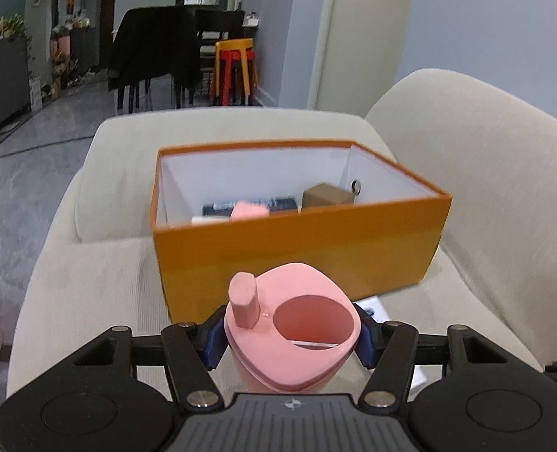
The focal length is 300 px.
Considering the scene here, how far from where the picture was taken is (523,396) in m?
0.044

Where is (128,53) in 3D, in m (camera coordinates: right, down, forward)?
(-0.958, -1.099, 1.505)

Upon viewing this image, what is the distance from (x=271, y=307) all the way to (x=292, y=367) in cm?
2.4

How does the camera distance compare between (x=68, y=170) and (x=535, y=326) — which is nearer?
(x=535, y=326)

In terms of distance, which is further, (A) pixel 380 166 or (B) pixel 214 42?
(B) pixel 214 42

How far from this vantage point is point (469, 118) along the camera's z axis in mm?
429

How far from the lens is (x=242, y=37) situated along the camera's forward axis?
7.127ft

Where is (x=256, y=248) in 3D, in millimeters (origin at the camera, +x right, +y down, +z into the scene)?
(-16, 16, 221)

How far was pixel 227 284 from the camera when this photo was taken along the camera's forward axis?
23.0 cm

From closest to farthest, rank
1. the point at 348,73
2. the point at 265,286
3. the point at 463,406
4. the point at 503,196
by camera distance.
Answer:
the point at 463,406 → the point at 265,286 → the point at 503,196 → the point at 348,73

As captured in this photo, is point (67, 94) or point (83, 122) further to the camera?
point (67, 94)

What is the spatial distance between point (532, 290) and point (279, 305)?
0.402m

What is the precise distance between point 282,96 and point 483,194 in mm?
1581

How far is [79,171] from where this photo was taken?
0.534 meters

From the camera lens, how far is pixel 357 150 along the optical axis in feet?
1.374

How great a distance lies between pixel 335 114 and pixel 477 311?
496mm

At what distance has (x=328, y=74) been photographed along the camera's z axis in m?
1.719

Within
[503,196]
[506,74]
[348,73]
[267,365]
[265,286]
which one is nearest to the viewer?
[267,365]

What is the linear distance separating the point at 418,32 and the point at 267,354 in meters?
0.998

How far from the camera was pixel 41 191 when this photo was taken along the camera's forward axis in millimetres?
1080

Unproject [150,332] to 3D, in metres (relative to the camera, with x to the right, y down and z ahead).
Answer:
(-0.121, 0.098, 0.254)

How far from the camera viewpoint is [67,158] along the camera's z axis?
1.356m

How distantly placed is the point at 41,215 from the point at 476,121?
55.46 inches
